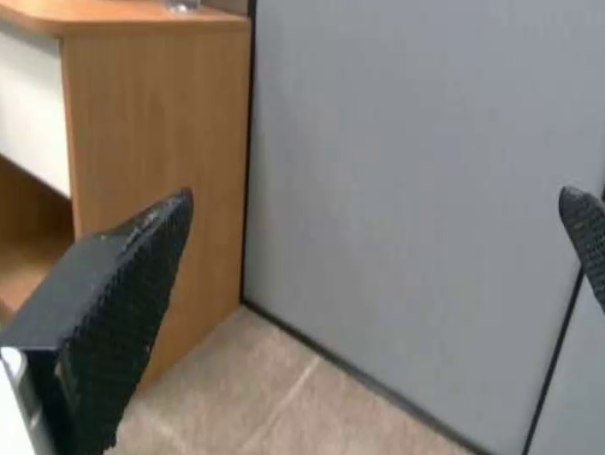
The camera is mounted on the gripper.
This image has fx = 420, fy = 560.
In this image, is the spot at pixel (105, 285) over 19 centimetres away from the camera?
No
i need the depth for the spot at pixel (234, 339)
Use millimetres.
837 millimetres
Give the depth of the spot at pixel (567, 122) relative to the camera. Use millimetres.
497 millimetres
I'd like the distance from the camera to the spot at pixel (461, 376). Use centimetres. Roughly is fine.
68 centimetres
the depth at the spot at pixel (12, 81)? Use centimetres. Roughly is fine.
55 centimetres
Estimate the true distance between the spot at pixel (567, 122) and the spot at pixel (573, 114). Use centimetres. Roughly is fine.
1 centimetre
